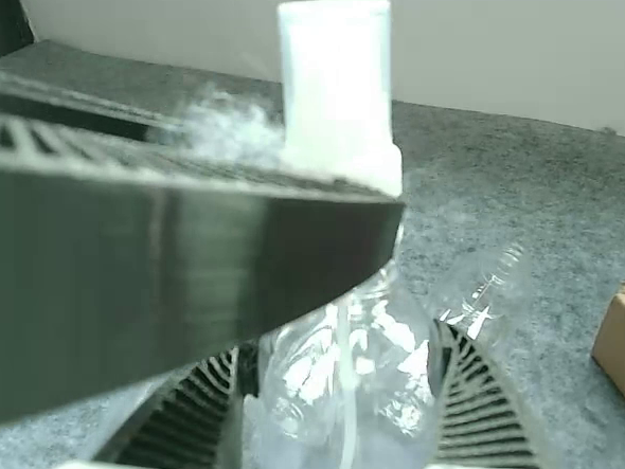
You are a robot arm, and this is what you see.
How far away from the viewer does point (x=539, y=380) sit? 21.4 cm
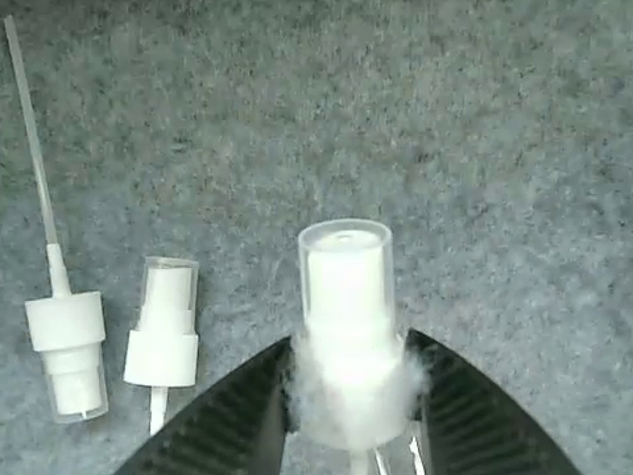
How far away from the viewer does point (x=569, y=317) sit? 20.2 cm
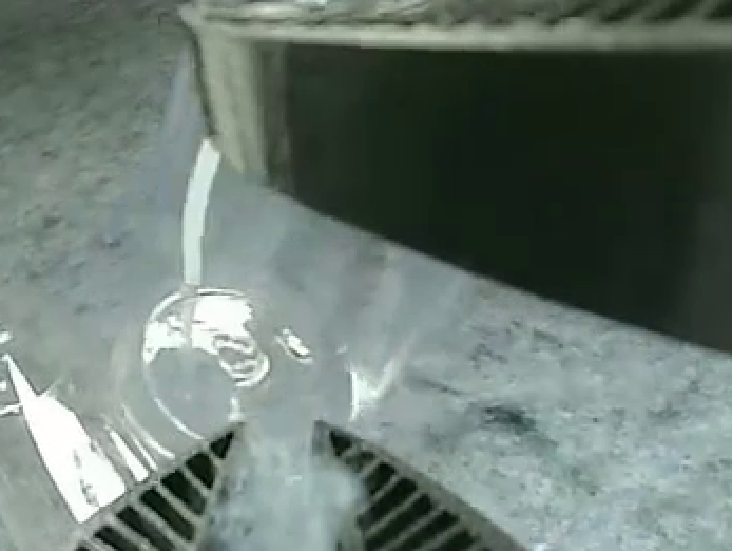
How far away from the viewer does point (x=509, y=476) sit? 24.0 cm
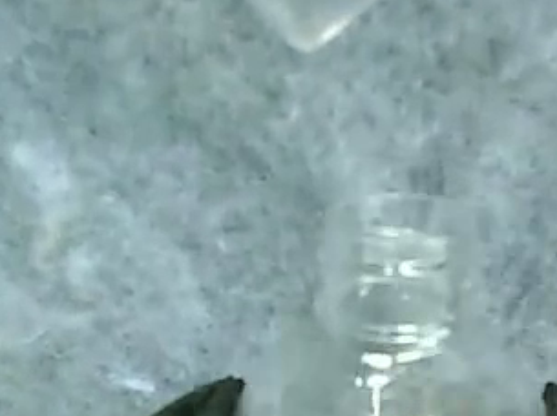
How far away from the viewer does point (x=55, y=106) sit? 11.6 cm
